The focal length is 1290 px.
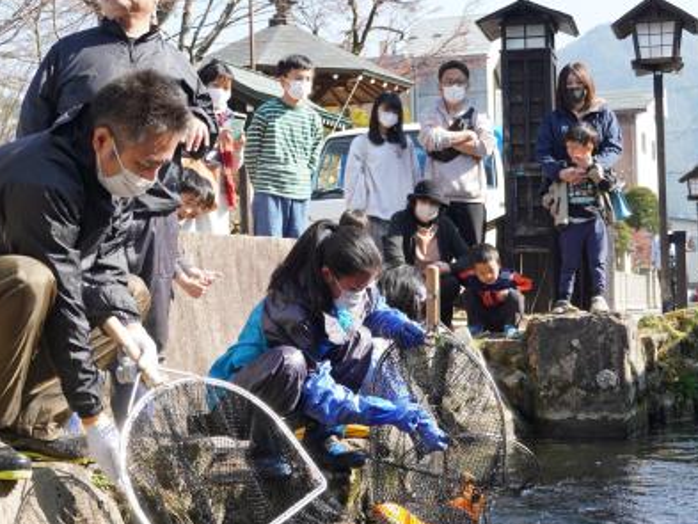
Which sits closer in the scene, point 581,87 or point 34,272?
point 34,272

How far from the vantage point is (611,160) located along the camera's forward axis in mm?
8974

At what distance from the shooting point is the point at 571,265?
29.7 ft

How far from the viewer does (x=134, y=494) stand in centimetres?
370

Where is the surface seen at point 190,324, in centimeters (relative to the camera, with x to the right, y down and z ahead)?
(-81, 32, 670)

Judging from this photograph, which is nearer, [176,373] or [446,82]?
[176,373]

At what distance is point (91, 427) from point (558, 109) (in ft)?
19.4

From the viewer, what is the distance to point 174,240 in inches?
207

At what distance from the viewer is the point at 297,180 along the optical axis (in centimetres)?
837

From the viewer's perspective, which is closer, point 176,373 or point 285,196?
point 176,373

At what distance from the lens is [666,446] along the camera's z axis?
8.81 meters

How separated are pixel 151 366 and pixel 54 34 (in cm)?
1459

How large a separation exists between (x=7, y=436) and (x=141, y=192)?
922mm

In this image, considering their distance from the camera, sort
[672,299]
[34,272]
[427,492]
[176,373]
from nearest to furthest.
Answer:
[34,272] < [176,373] < [427,492] < [672,299]

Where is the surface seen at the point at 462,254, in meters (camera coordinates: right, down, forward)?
(0.79, -0.05, 8.96)

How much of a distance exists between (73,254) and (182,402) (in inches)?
24.9

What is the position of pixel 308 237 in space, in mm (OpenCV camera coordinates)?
(-166, -101, 5287)

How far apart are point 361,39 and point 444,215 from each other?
19.5 metres

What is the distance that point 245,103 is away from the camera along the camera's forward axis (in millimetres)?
15613

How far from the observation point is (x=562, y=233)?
9.03 m

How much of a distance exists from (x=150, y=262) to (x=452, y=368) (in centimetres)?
161

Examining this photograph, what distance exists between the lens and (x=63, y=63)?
5.11 metres

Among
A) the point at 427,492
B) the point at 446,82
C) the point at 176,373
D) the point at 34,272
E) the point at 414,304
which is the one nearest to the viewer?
the point at 34,272
